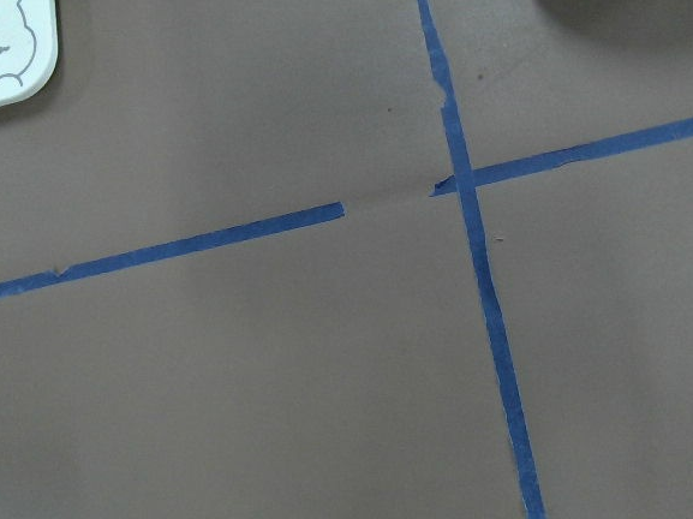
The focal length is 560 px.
Question: Length of the straight line joining the spot at pixel <147, 357> and the spot at pixel <329, 165> (millimeters)?
Answer: About 164 mm, straight-line.

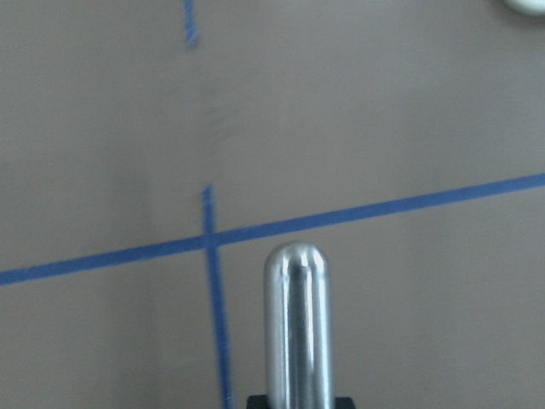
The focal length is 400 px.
Question: Length of the straight line joining the spot at pixel <396, 44> and the spot at pixel <60, 131> (millimeters)?
Answer: About 262 mm, straight-line.

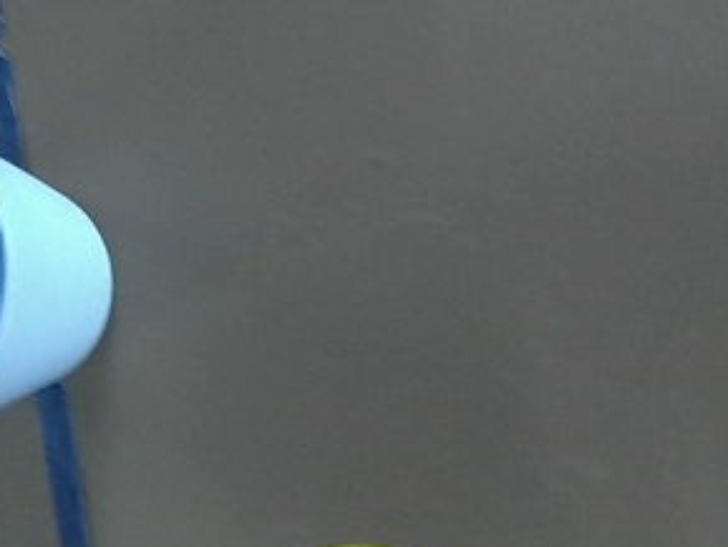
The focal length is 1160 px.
Question: Length of the straight line joining the spot at pixel <668, 177> and the spot at pixel <69, 507> (millimeters)?
Answer: About 186 mm, straight-line.

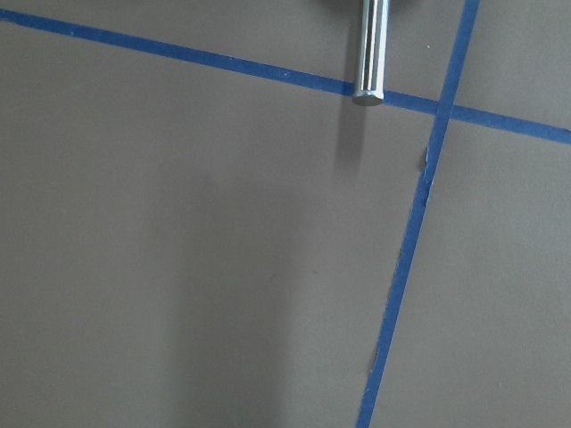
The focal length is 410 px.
Question: Length of the straight line joining the spot at pixel <24, 221> and the spot at pixel <81, 167> (millimeters)?
Answer: About 65 mm, straight-line.

